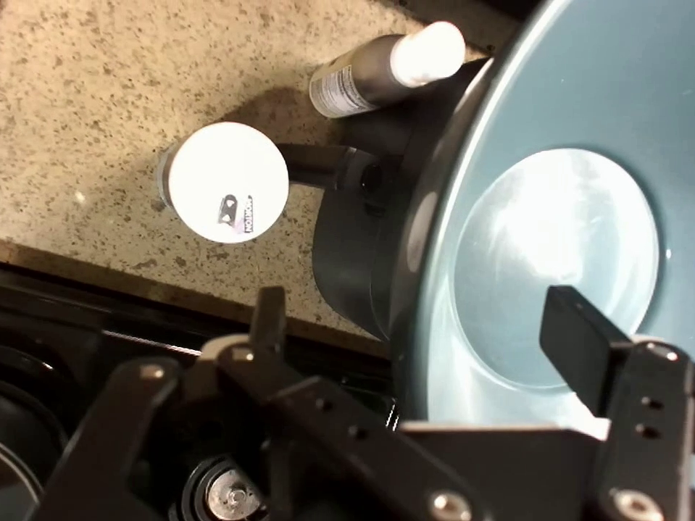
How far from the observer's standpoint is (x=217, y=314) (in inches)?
20.54

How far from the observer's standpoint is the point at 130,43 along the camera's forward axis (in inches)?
17.99

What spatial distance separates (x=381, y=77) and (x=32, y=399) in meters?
0.37

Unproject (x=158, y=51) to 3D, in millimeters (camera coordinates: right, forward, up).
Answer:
(-169, 467, 186)

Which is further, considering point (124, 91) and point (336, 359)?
point (336, 359)

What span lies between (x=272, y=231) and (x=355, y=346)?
159mm

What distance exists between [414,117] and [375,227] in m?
0.09

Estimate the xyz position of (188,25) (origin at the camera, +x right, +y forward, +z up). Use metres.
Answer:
(-0.144, 0.473, 0.212)

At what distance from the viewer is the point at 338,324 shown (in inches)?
22.51

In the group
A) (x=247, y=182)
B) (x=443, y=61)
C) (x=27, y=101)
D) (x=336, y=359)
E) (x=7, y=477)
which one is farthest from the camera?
(x=336, y=359)

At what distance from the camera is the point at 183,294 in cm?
50.6

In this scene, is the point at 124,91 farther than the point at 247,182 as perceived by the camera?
Yes

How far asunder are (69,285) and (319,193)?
0.25 meters

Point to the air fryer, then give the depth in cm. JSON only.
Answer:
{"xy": [350, 253], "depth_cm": 44.9}

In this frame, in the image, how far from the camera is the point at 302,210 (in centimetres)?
53.9

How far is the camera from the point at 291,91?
51.7 centimetres

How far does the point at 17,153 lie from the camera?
43.7cm

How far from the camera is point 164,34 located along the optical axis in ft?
1.53
